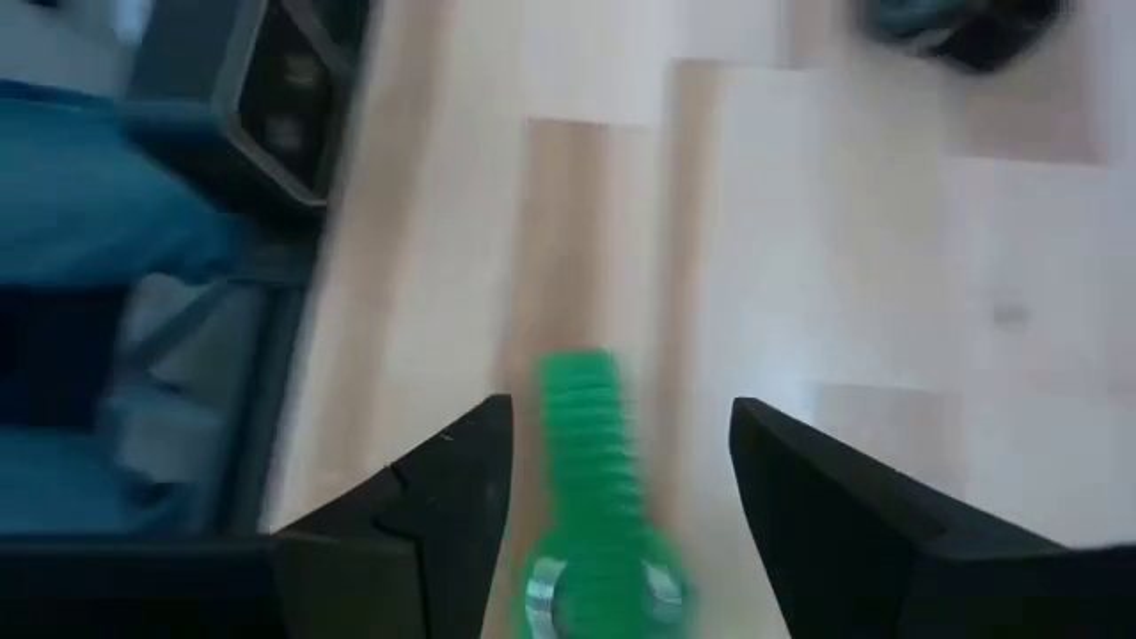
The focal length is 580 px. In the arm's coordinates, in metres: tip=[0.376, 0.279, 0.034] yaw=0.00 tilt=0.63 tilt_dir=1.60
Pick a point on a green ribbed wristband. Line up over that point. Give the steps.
Green ribbed wristband: pixel (597, 501)
Spot straight below the gripper: (614, 433)
Gap right in the image: about -0.004 m
Gap up in the image: about -0.016 m
Image right, in the arm's axes = (cos(yaw), sin(yaw)) = (cos(0.00), sin(0.00)) = (1.000, 0.000)
Image up, in the arm's axes = (-sin(yaw), cos(yaw)) = (0.000, 1.000)
Move = gap right * image right + gap up * image up = -0.004 * (1.000, 0.000) + (-0.016) * (0.000, 1.000) = (-0.004, -0.016) m
Target = tip + move = (0.376, 0.279) + (-0.004, -0.016) = (0.372, 0.263) m
Distance to move = sqrt((-0.004)^2 + (-0.016)^2) = 0.016 m
Already lined up (within 0.02 m)? 0.016 < 0.02, so yes
